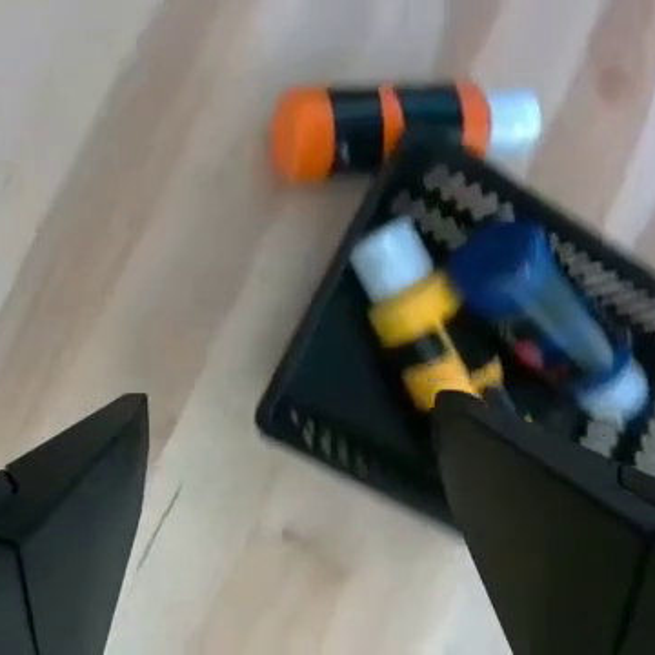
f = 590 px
The lateral shift required before the jaws line up with the yellow tube seen at x=424, y=332 is 5.1 cm to the right.
Measured at the fingertips, my distance to the blue tube seen at x=546, y=313 is 13.5 cm.
Along the gripper's pointing direction, the yellow tube seen at x=424, y=332 lies ahead of the fingertips by 9.9 cm.
